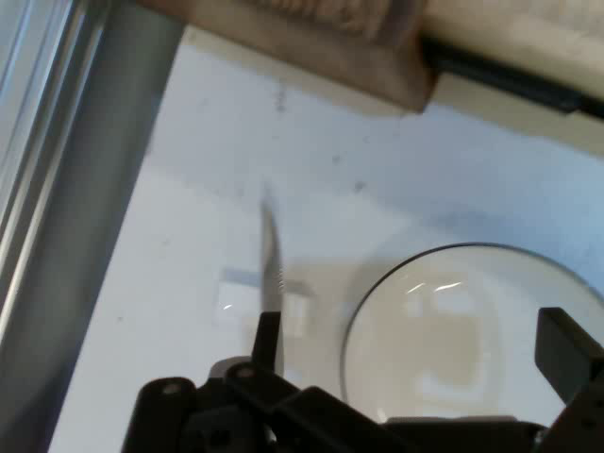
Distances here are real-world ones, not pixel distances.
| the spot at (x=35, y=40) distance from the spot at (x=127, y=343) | 28cm |
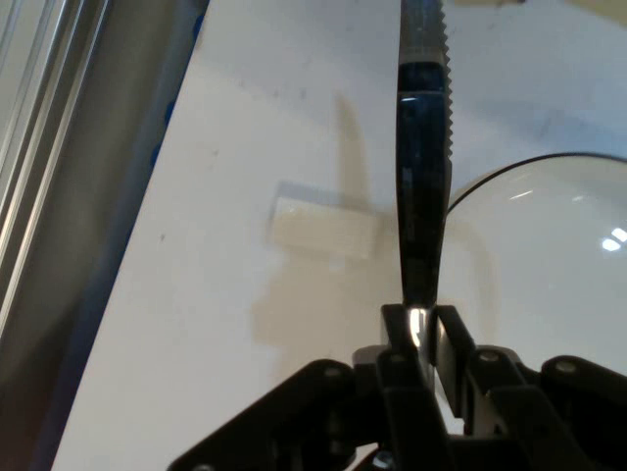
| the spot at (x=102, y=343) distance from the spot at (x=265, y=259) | 16cm |
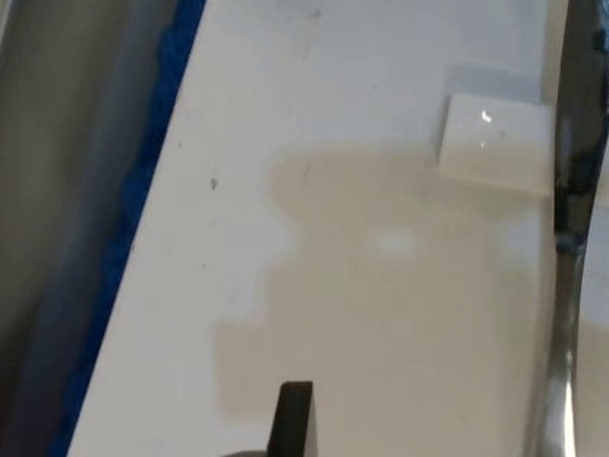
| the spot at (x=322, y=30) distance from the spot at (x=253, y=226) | 8cm |
